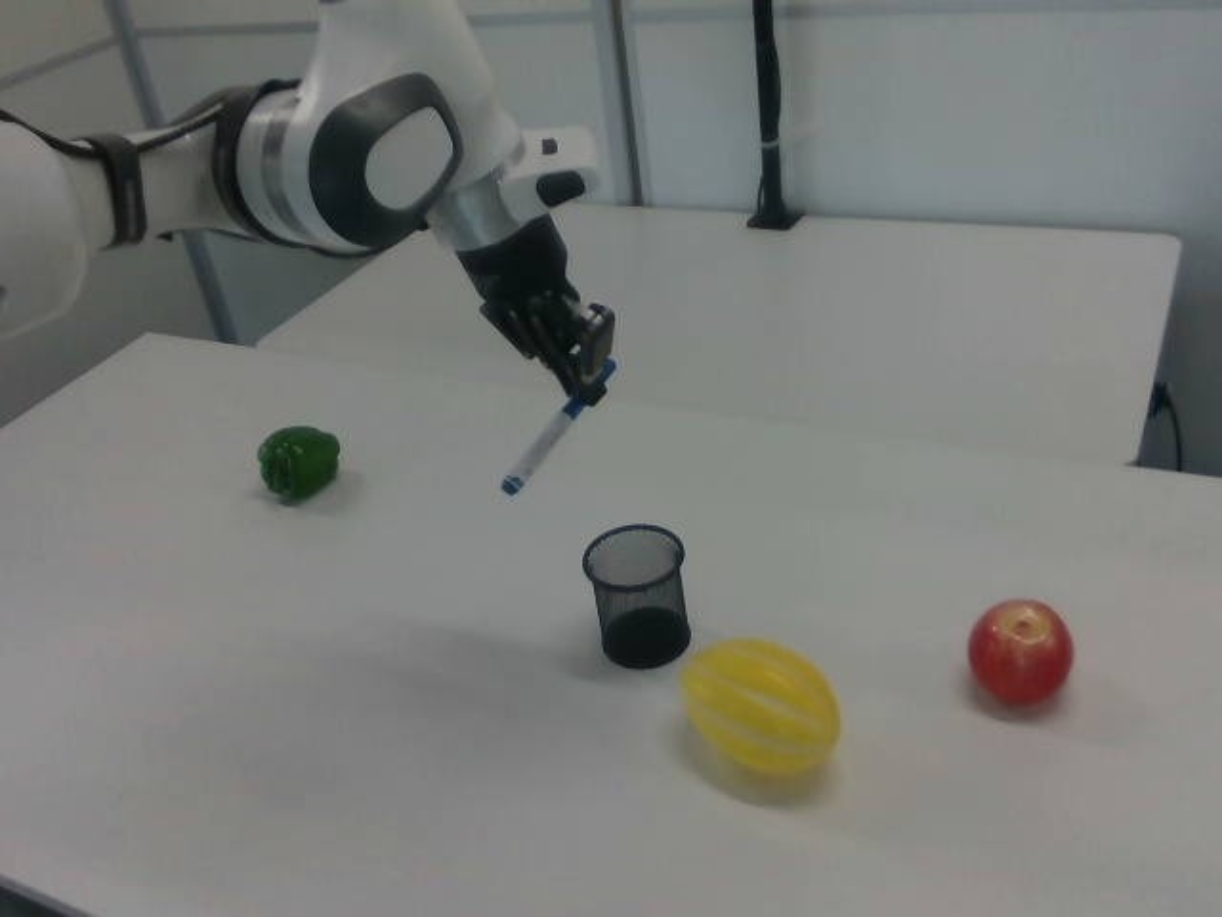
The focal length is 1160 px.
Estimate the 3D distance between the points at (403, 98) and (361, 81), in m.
0.026
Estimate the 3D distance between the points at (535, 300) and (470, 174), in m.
0.126
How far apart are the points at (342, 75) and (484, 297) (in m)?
0.207
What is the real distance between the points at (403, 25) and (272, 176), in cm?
12.2
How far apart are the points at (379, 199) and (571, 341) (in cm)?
23.8
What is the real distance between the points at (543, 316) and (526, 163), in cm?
12.4
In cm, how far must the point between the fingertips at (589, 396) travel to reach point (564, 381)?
2.7
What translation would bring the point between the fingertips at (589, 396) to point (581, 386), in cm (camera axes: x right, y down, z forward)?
-0.6, -0.6, -2.8
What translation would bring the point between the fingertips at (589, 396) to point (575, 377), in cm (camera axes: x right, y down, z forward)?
-1.0, -1.3, -3.4
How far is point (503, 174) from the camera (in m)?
0.778
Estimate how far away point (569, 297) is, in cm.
85.8
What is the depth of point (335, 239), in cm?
70.9
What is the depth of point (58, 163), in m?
0.563
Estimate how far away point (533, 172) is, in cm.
78.1
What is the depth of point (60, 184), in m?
0.556
